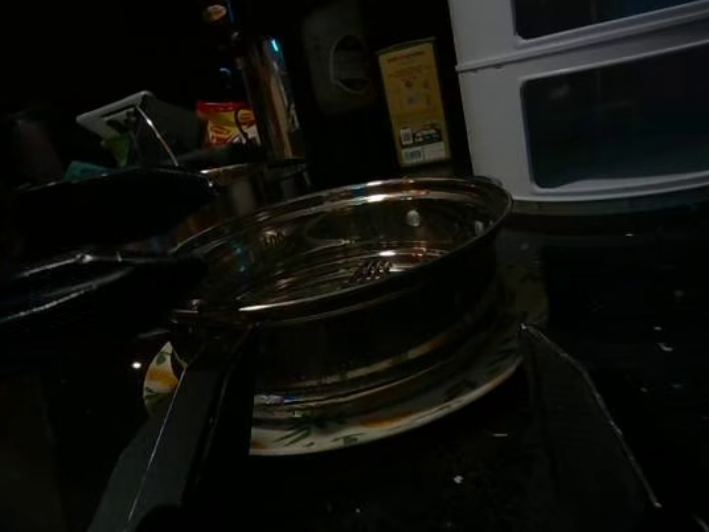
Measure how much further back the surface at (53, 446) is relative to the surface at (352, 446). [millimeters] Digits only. 62
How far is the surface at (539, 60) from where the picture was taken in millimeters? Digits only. 366
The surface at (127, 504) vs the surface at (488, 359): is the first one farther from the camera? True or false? False
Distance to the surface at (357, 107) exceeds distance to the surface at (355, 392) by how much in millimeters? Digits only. 460
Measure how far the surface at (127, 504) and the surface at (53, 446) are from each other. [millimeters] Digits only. 211
